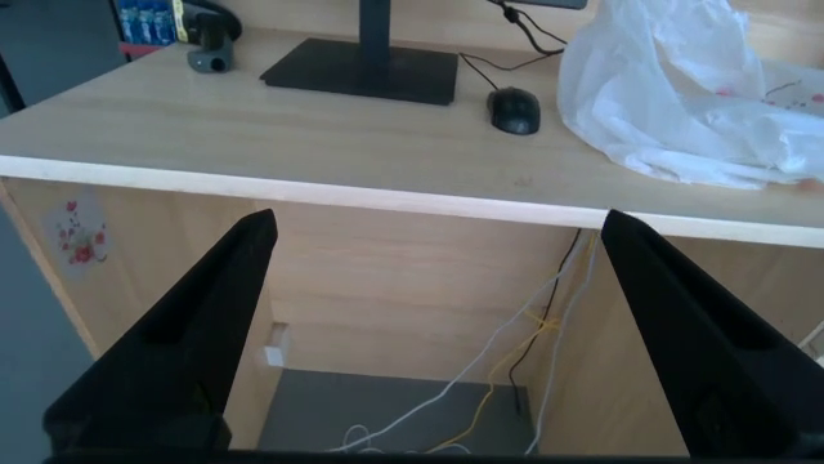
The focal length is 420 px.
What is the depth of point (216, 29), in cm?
50.3
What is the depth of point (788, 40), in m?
0.692
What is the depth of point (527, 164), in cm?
36.2
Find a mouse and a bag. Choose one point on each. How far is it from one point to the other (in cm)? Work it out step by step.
Mouse: pixel (513, 103), depth ≈ 41.5 cm
Bag: pixel (699, 114), depth ≈ 33.2 cm
Offset across the image ≈ 13.5 cm
Depth offset = 41.5 − 33.2 = 8.3 cm
Total distance = √(offset across the image² + depth offset²) = √(13.5² + 8.3²) = 15.8 cm
